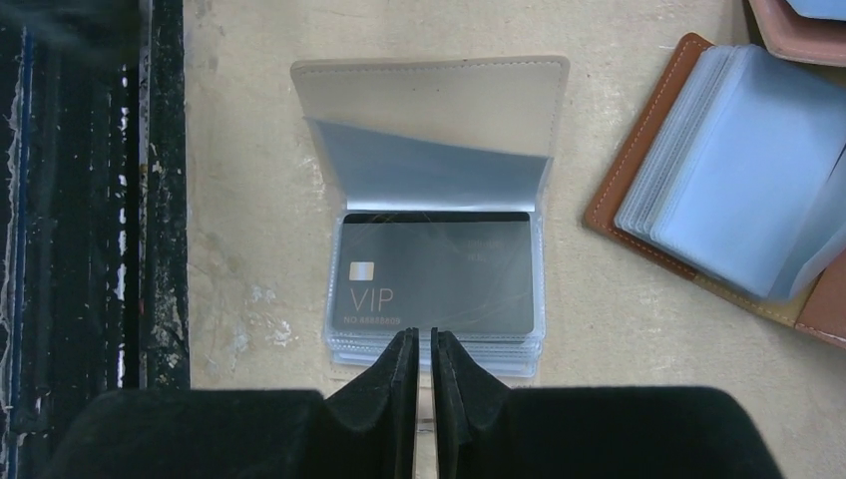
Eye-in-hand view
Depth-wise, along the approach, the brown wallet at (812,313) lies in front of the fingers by 26 mm.
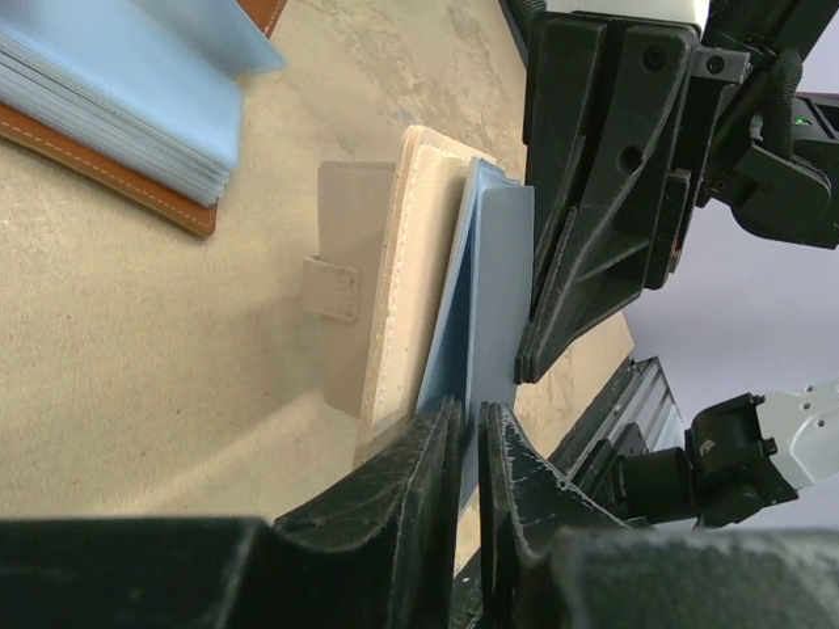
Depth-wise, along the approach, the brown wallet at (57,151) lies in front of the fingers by 92 mm.
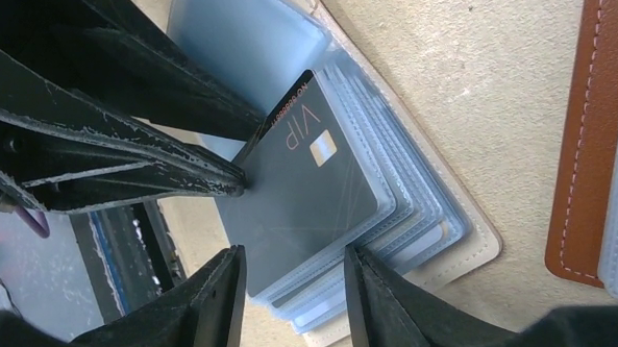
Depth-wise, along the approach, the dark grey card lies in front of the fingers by 24 mm.
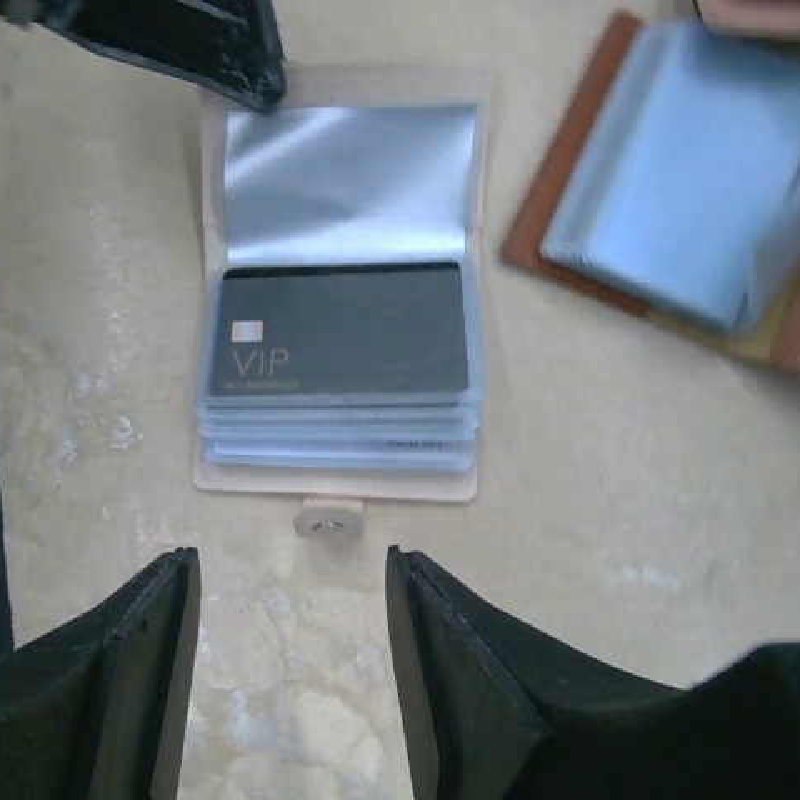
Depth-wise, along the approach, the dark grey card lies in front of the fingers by 122 mm.
